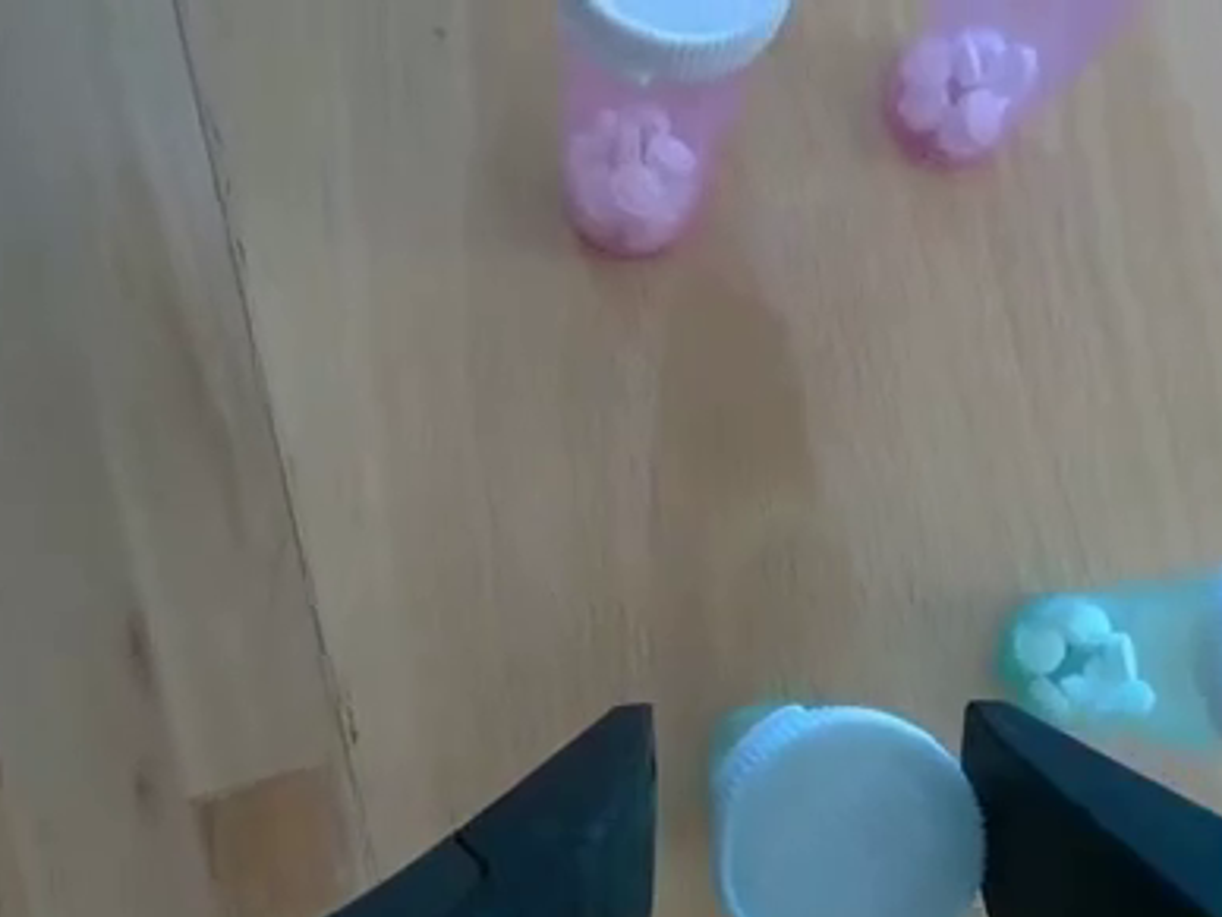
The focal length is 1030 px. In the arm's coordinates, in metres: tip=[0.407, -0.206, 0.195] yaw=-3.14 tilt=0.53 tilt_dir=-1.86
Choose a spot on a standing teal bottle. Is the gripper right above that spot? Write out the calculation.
Standing teal bottle: pixel (845, 849)
Spot straight below the gripper: (827, 742)
Offset right in the picture ≈ -0.002 m
Offset up in the picture ≈ -0.009 m
Picture right, in the arm's axes = (cos(yaw), sin(yaw)) = (cos(-3.14), sin(-3.14)) = (-1.000, -0.002)
Picture up, in the arm's axes = (-sin(yaw), cos(yaw)) = (0.002, -1.000)
Move = offset right × picture right + offset up × picture up = -0.002 × (-1.000, -0.002) + (-0.009) × (0.002, -1.000) = (0.002, 0.009) m
Goal = tip + move = (0.407, -0.206) + (0.002, 0.009) = (0.409, -0.197) m
Distance to move = √(0.002² + 0.009²) = 0.009 m
Lined up (within 0.02 m)? 0.009 < 0.02, so yes
